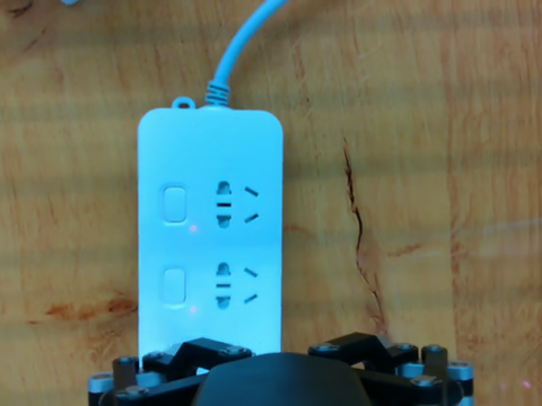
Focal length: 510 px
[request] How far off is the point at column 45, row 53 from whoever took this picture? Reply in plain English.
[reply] 28.5 cm.
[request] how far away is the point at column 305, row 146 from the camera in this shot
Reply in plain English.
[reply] It's 29.3 cm away.
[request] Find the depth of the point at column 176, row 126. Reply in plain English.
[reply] About 26.2 cm from the camera.
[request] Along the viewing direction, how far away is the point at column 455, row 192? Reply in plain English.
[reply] Roughly 29.8 cm.
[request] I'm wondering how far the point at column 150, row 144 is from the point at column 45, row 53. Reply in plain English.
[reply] My estimate is 8.5 cm.
